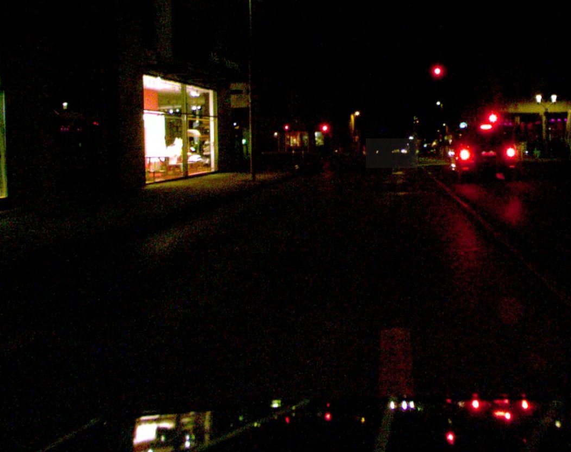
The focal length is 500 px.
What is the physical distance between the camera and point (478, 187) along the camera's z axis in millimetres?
14963

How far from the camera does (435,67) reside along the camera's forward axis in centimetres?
3106

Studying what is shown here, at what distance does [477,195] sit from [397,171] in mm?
10777

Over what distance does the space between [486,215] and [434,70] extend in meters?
24.5

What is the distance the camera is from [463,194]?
13.1 m

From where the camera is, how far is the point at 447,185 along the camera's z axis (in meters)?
16.0

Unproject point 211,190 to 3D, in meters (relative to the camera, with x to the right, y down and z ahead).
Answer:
(-1.90, -1.16, 16.59)

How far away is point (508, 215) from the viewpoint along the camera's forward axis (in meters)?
9.55

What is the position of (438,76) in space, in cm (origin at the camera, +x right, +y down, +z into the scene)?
(1089, -992, 3126)

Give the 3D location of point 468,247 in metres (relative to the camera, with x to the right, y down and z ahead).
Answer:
(2.85, 0.37, 7.07)

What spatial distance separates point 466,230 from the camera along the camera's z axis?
8.31m

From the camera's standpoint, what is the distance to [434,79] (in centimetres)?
3136

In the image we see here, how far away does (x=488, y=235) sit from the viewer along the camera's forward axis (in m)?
7.76

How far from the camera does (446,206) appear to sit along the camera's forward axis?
11.2 metres

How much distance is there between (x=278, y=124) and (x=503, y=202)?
43.8 metres

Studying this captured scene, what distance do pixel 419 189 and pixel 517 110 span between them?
24.5 meters
